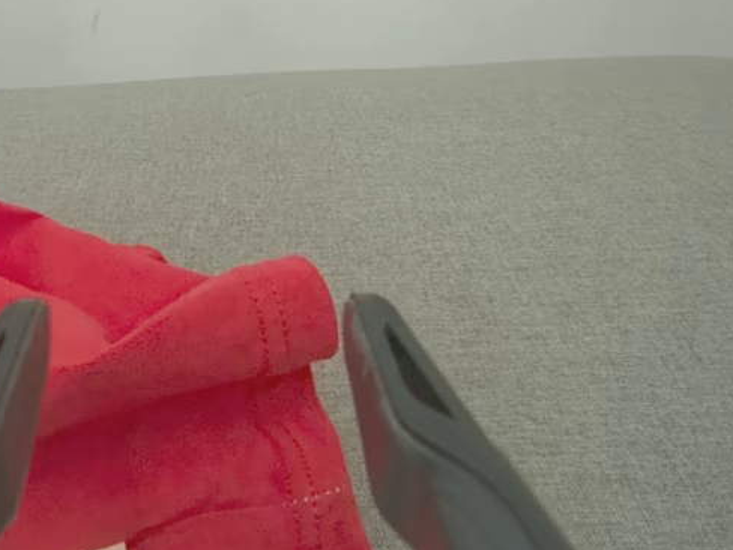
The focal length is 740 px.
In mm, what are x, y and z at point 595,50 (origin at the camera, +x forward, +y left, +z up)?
(672, -190, 190)

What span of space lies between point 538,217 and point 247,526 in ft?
0.632

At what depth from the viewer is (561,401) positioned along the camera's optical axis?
23.4 centimetres

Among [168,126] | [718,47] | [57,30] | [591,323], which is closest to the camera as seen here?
[591,323]

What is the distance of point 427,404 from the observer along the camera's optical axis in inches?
3.72

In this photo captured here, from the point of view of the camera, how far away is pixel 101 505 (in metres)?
0.164

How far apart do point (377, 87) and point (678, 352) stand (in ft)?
0.807

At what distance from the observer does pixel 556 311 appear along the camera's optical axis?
266 millimetres

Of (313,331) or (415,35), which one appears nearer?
(313,331)

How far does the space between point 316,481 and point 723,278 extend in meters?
0.185

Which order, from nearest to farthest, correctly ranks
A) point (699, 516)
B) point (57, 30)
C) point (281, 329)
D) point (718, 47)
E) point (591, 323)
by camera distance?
point (281, 329), point (699, 516), point (591, 323), point (57, 30), point (718, 47)

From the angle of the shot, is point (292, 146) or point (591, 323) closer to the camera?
point (591, 323)

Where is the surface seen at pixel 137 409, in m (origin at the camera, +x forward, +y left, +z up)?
(0.170, 0.055, -0.033)

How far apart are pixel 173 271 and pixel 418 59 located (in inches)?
19.28

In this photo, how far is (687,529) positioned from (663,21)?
560 mm

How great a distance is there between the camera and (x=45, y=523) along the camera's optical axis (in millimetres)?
160

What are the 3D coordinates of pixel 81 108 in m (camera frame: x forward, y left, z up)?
(0.404, 0.163, 0.097)

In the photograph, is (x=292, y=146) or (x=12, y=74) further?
(x=12, y=74)

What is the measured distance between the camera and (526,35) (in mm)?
657

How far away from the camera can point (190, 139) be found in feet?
1.189

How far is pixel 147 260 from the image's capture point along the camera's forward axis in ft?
0.701

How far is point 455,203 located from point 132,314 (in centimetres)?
16.2

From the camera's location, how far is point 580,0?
0.648 meters
